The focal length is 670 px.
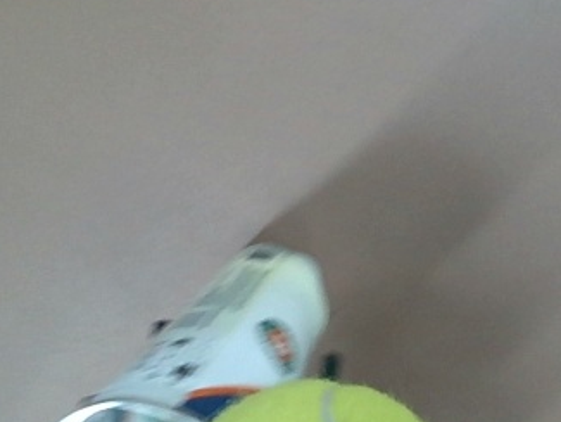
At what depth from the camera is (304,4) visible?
0.392 metres

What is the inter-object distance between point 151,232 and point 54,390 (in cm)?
14.8

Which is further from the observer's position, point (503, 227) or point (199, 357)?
point (503, 227)

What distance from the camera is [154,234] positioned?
1.475ft

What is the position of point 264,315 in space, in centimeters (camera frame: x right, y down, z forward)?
(-0.7, 5.2, 33.1)

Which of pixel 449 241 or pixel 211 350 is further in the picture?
pixel 449 241

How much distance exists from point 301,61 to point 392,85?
56 mm

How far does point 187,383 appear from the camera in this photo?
0.262 m

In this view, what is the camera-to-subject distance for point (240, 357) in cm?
29.2

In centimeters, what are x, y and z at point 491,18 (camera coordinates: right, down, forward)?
(11.8, -10.8, 36.9)

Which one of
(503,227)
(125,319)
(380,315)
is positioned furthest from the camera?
(125,319)

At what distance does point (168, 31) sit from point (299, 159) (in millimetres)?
108

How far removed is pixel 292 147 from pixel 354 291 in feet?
0.325

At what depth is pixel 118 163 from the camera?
1.455ft

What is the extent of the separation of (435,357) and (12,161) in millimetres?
304

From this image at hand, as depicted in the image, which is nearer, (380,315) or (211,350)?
(211,350)

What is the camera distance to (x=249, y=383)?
11.24 inches

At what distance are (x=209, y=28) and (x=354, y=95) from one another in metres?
0.094

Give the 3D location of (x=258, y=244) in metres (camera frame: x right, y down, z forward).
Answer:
(-0.013, 0.022, 0.434)

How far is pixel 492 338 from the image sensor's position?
1.350 ft

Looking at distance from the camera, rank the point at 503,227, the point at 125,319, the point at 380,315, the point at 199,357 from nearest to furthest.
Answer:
the point at 199,357 < the point at 503,227 < the point at 380,315 < the point at 125,319

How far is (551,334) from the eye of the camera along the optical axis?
402mm

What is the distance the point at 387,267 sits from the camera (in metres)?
0.417
